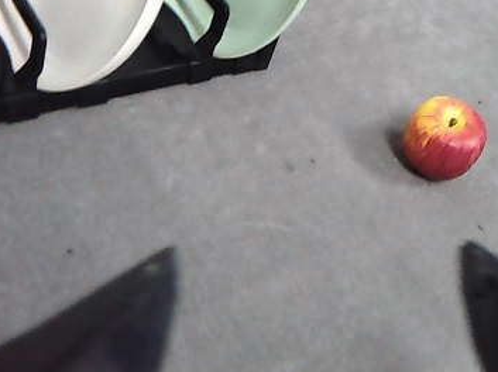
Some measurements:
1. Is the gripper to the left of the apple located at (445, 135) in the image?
Yep.
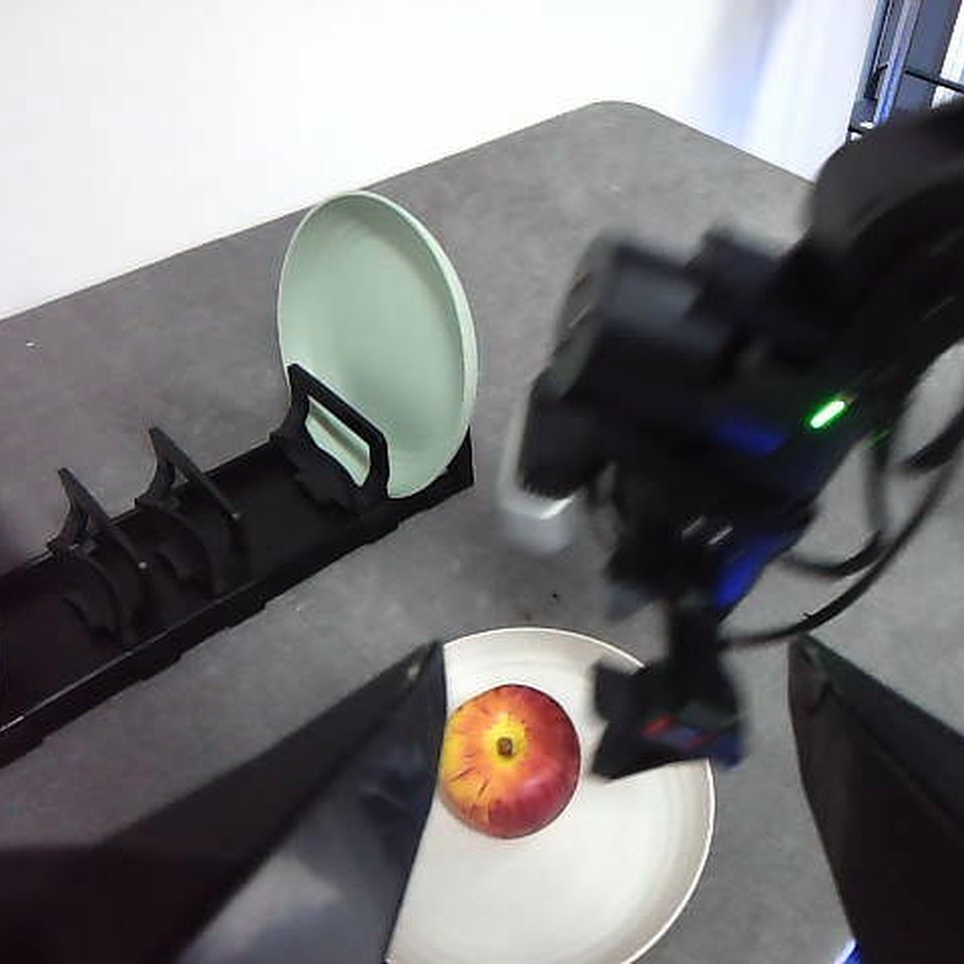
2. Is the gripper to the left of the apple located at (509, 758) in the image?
Nope.
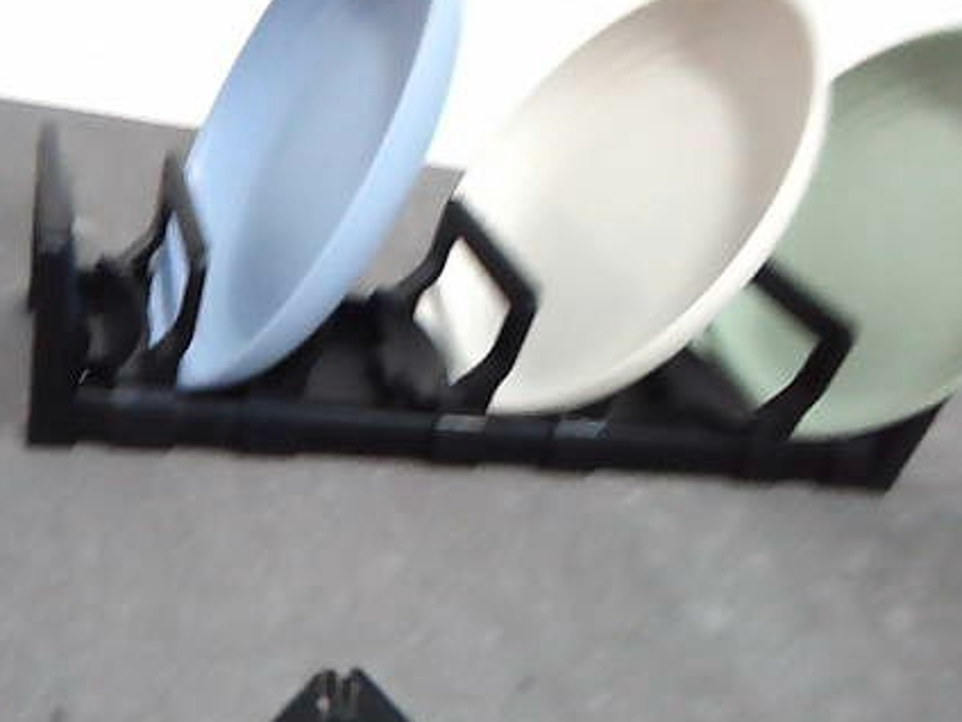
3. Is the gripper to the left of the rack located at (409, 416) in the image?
Yep.
